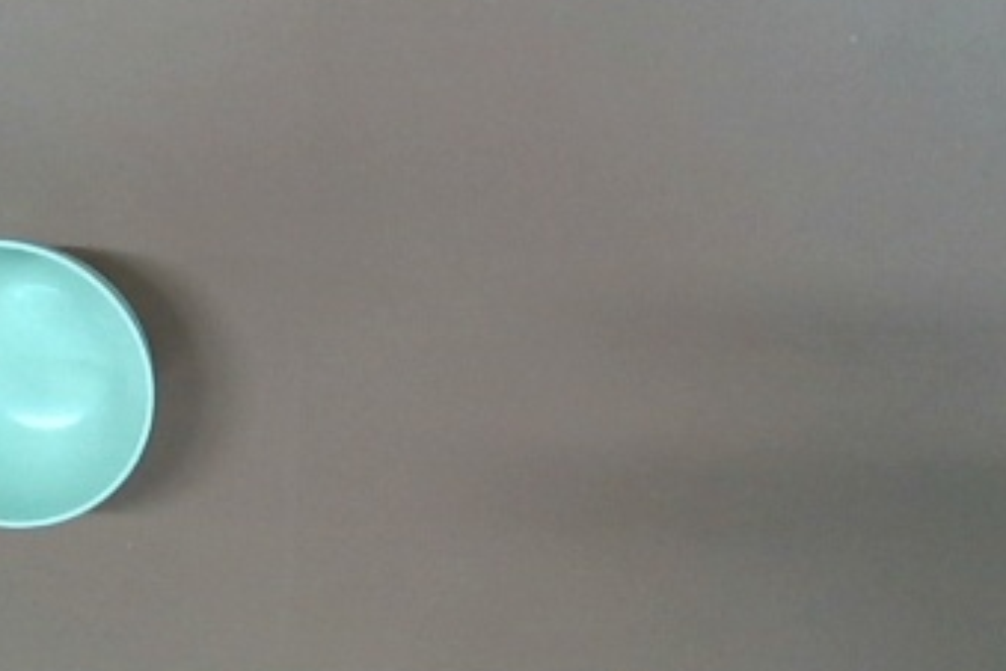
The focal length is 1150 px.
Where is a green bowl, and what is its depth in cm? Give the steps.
Position in the image: (4, 363)
Opposite edges: (4, 241), (4, 527)
Apparent size = 527 - 241 = 286 px
Actual size: about 13.3 cm
Depth = focal length * actual size / apparent size = 1150 * 13.3 / 286 = 53.5 cm
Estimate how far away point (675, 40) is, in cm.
52.1
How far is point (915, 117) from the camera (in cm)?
52.4
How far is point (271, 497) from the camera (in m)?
0.58
